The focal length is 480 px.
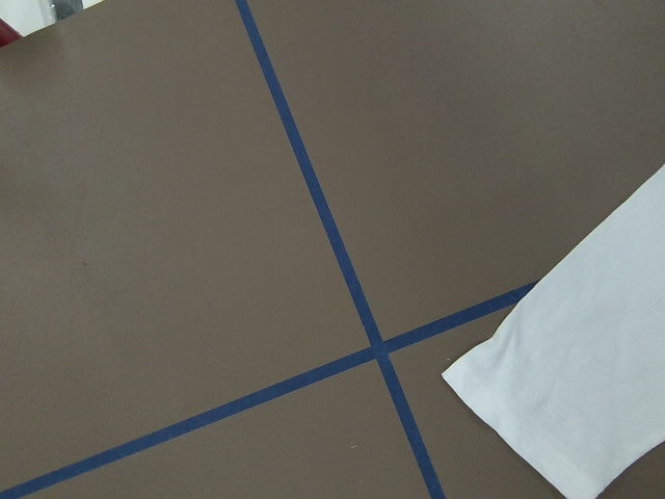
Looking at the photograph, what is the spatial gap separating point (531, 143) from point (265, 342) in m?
0.268

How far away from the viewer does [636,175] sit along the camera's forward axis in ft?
1.240

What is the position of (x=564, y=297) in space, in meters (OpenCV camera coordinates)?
(0.176, 0.035, 0.368)

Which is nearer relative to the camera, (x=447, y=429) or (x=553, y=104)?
(x=447, y=429)

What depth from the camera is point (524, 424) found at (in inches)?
14.02

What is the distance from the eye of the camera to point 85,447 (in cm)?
39.0

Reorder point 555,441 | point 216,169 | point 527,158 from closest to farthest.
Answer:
point 555,441, point 527,158, point 216,169

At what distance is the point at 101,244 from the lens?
420mm

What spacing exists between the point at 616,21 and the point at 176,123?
386 mm

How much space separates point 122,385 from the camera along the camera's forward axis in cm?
39.6

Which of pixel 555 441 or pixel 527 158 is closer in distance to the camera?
pixel 555 441

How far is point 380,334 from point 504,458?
0.127 metres

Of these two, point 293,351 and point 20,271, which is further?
point 20,271

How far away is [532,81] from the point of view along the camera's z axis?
1.314 feet

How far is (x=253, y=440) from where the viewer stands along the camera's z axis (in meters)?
0.377

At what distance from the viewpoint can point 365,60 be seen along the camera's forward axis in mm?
421

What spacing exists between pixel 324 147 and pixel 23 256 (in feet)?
0.928

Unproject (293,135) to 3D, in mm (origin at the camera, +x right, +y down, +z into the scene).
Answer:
(-34, -101, 417)

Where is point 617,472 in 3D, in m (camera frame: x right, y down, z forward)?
(0.203, 0.157, 0.343)

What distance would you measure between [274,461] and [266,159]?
24.5cm

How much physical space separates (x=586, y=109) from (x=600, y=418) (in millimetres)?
240

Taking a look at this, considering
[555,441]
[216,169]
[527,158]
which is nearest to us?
[555,441]

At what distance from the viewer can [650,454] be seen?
1.131ft
